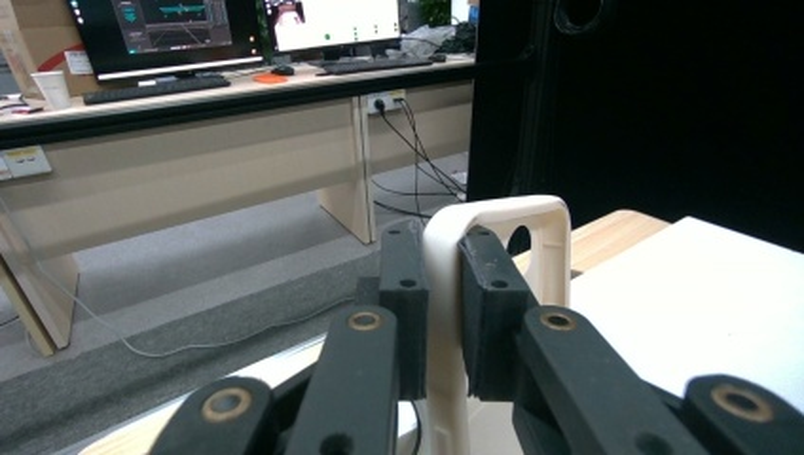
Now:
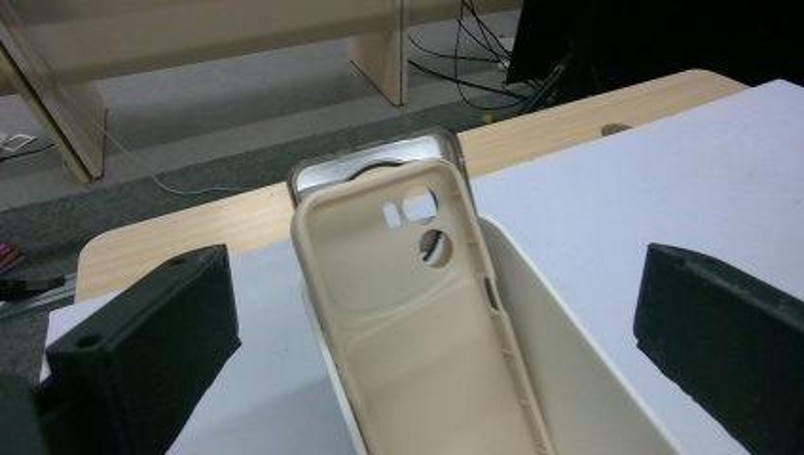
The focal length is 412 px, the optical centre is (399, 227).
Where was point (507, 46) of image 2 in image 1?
[461, 179]
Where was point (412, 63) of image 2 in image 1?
[377, 203]
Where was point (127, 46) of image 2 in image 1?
[109, 218]
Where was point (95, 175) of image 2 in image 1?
[61, 345]
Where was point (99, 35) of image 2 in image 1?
[83, 211]
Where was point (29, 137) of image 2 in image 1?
out of view
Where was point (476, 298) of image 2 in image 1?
out of view
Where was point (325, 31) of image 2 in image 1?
[296, 186]
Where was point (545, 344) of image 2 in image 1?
out of view
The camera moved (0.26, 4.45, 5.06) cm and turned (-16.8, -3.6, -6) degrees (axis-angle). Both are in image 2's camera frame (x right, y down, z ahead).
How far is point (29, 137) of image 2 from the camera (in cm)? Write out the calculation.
Same point in image 1: out of view, so can't triangulate
Estimated depth: about 165.9 cm
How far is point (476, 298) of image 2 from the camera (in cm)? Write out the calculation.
Same point in image 1: out of view, so can't triangulate
Estimated depth: about 19.2 cm
